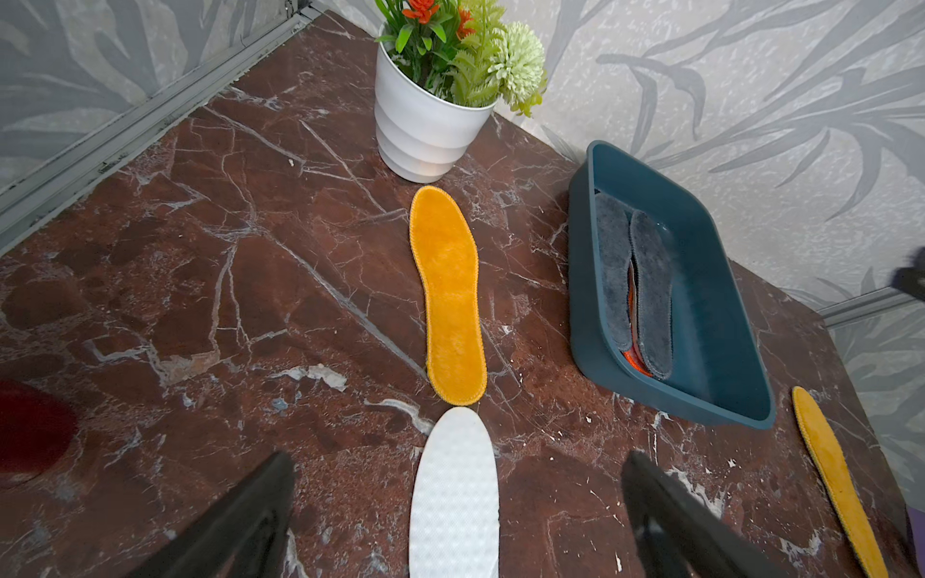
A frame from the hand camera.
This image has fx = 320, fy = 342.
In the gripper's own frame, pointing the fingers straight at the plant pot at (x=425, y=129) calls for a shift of 1 in left and 3 in up.
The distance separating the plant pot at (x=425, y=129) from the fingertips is 12 in.
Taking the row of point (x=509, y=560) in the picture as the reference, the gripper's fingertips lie above it.
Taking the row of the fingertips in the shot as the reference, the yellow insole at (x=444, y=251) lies above it.
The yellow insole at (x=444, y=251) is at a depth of 14 in.
